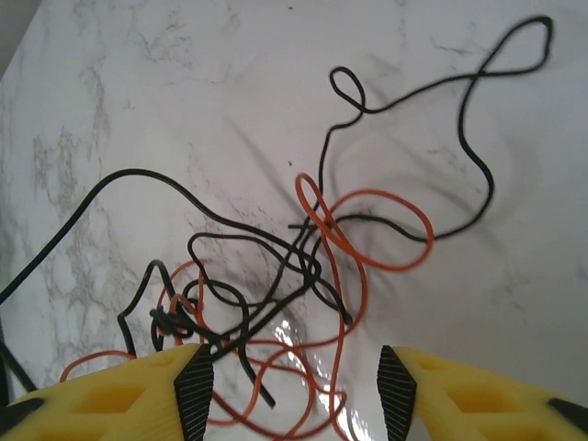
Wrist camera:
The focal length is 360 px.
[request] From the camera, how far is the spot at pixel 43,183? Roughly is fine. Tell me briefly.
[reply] Depth: 12 inches.
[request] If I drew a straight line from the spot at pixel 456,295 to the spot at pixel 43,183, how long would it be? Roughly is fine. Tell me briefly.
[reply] 13 inches or so.
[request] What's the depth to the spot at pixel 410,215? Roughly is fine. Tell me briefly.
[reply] Depth: 5 inches.
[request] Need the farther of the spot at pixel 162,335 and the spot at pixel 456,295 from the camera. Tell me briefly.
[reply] That would be the spot at pixel 162,335.
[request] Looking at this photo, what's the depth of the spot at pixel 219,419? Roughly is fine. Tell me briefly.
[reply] Looks like 6 inches.
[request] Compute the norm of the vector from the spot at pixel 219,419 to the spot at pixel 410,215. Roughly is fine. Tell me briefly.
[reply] That's roughly 5 inches.
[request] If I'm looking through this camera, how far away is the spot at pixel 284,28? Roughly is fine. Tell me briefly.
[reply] 7 inches, roughly.
